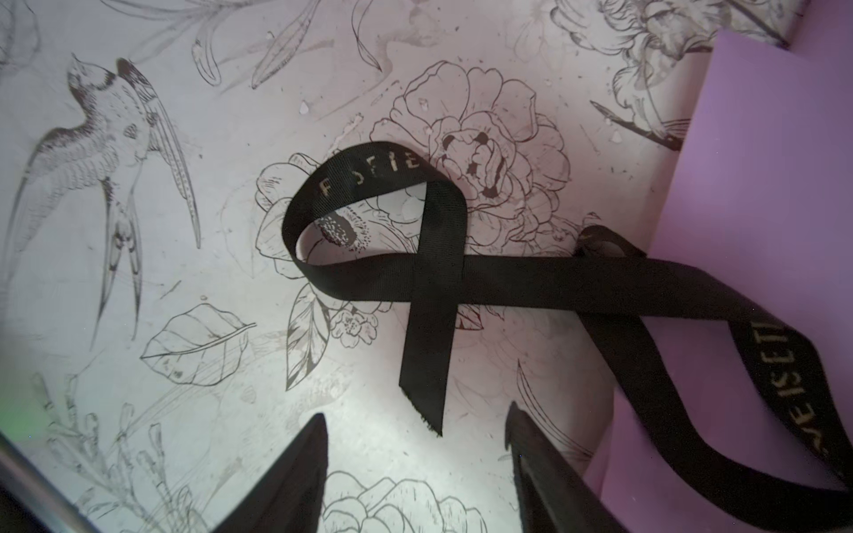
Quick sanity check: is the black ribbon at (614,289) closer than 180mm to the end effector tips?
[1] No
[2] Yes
2
